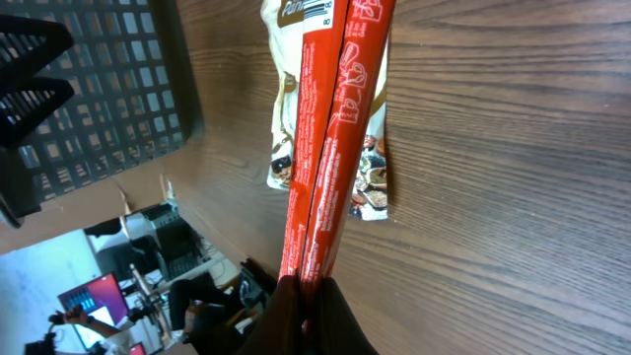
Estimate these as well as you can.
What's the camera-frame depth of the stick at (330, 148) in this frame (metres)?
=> 0.082 metres
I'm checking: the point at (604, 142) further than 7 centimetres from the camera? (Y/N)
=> Y
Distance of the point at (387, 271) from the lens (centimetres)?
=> 31.4 centimetres
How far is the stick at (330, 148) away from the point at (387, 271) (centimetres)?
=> 26.2 centimetres
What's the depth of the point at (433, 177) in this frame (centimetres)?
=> 24.2 centimetres
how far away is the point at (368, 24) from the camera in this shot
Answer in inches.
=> 3.0 inches
